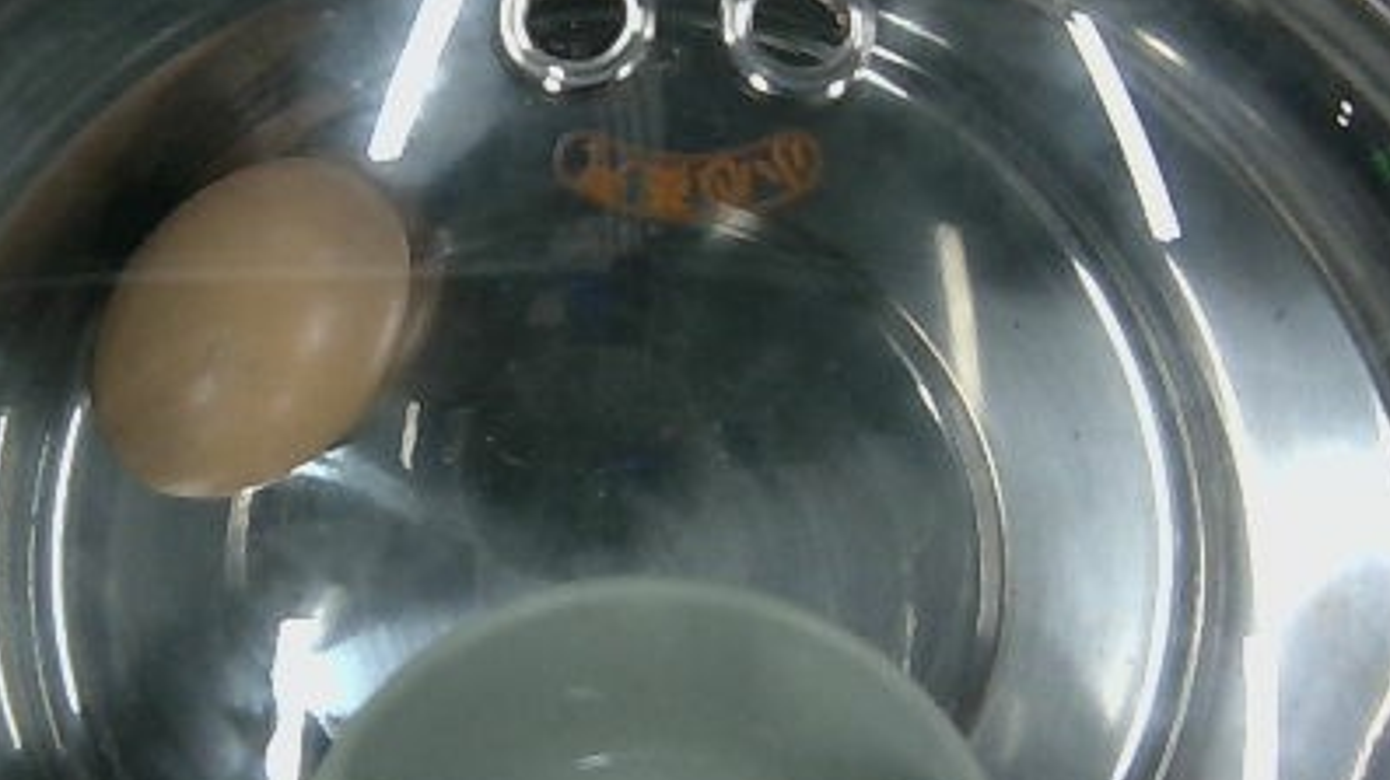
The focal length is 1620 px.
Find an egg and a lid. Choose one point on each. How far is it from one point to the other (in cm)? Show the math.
Egg: at (253, 320), depth: about 24.6 cm
Lid: at (947, 232), depth: about 24.7 cm
Gap in the image plane: about 10.6 cm
Depth gap = 24.7 - 24.6 = 0.1 cm
Total distance = sqrt(gap in the image plane^2 + depth gap^2) = sqrt(10.6^2 + 0.1^2) = 10.6 cm
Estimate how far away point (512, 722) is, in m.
0.148
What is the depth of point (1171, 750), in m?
0.248
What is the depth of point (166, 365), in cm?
24.4
